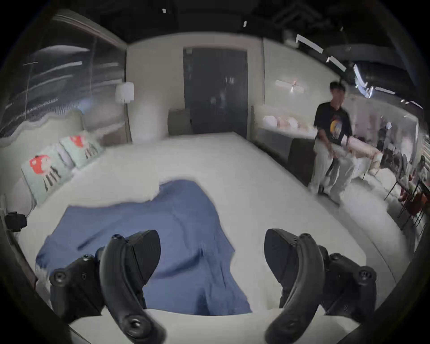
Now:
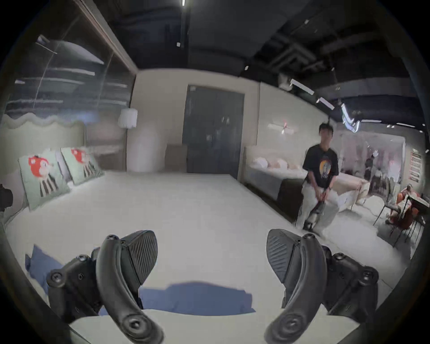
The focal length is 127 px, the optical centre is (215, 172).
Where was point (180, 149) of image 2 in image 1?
[182, 114]
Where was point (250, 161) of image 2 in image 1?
[259, 120]
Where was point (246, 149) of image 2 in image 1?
[253, 107]
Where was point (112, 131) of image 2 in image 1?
[111, 110]
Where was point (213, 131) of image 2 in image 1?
[217, 93]
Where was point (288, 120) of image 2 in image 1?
[297, 78]
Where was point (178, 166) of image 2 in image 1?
[183, 130]
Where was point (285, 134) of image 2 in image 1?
[294, 92]
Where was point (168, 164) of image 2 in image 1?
[171, 129]
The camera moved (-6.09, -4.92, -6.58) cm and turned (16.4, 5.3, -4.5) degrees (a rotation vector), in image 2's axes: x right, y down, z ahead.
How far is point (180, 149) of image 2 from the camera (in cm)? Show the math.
Same point in image 1: (182, 114)
Lens distortion: too large to triangulate
Depth ≈ 207.1 cm
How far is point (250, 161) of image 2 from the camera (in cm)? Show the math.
Same point in image 1: (259, 120)
Lens distortion: too large to triangulate
Depth ≈ 301.8 cm
